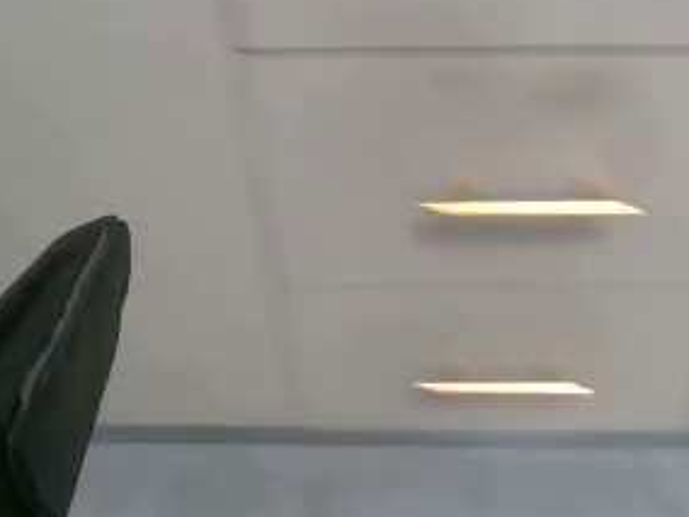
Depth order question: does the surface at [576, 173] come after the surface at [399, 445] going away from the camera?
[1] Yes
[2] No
[2]
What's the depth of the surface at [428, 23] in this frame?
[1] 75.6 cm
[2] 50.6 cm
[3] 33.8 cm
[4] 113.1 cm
[2]
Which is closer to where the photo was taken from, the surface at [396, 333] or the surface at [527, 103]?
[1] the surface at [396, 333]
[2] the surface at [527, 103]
[2]
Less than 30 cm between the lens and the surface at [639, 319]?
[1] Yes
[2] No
[2]
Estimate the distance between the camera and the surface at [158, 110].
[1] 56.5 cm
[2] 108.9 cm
[1]
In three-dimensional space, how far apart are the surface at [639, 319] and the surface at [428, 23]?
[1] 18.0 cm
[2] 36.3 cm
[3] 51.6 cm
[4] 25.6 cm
[2]
